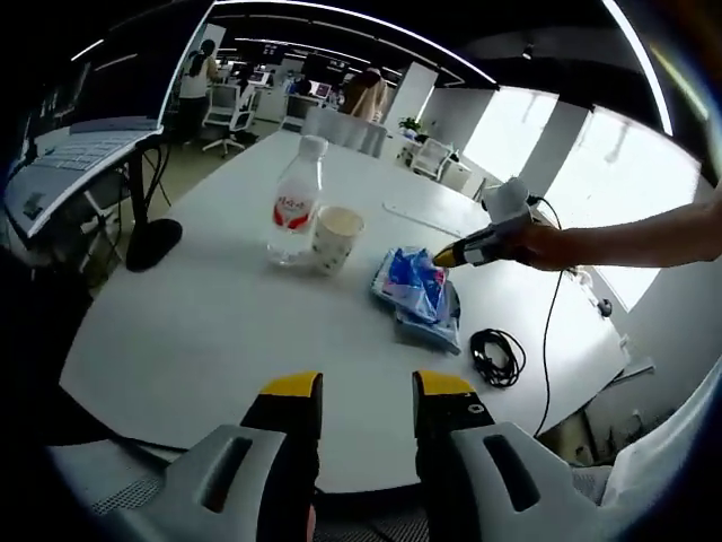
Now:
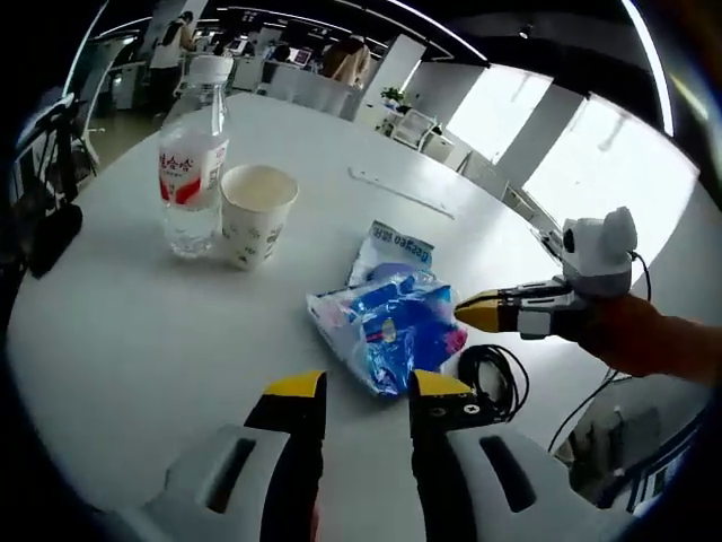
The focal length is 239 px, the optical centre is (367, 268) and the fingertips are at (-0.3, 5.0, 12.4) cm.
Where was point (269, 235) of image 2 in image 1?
[347, 251]
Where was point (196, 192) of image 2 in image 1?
[304, 222]
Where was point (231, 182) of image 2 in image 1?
[321, 217]
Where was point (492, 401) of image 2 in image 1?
[498, 367]
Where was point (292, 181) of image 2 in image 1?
[358, 216]
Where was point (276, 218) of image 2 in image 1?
[354, 240]
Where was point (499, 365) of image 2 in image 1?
[501, 345]
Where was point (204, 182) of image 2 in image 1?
[310, 216]
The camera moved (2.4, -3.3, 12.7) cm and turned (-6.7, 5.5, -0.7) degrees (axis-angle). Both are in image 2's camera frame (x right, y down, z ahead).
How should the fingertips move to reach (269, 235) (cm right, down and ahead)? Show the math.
In image 1: (347, 251)
Lens distortion: too large to triangulate
Estimated depth ≈ 18.3 cm
Right of the camera ≈ -8.1 cm
Down from the camera ≈ -2.7 cm
From the fingertips = (right, down, depth) − fingertips = (-8.1, -2.7, 18.3) − (-0.3, 5.0, 12.4) = (-7.8, -7.7, 5.9) cm
Between the fingers? no
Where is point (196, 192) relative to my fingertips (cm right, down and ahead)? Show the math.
In image 1: (304, 222)
Lens distortion: too large to triangulate
Estimated depth ≈ 13.7 cm
Right of the camera ≈ -12.7 cm
Down from the camera ≈ -5.7 cm
From the fingertips = (right, down, depth) − fingertips = (-12.7, -5.7, 13.7) − (-0.3, 5.0, 12.4) = (-12.4, -10.7, 1.3) cm
Between the fingers? no
